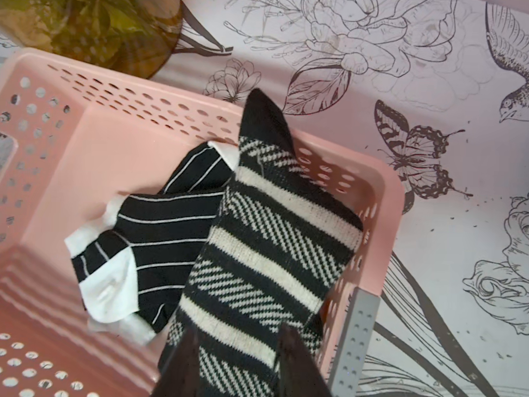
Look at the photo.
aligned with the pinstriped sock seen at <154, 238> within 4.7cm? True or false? False.
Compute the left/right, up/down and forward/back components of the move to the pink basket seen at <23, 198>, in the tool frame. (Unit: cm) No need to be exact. left by 19, down by 7 and forward by 18
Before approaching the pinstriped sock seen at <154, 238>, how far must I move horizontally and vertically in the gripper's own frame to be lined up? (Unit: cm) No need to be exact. left by 7 and down by 8
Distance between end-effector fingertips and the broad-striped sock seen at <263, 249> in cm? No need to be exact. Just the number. 11
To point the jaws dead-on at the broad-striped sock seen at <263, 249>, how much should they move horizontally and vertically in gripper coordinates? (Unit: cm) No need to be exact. right by 1 and down by 5
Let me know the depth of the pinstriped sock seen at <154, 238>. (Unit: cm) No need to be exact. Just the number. 26
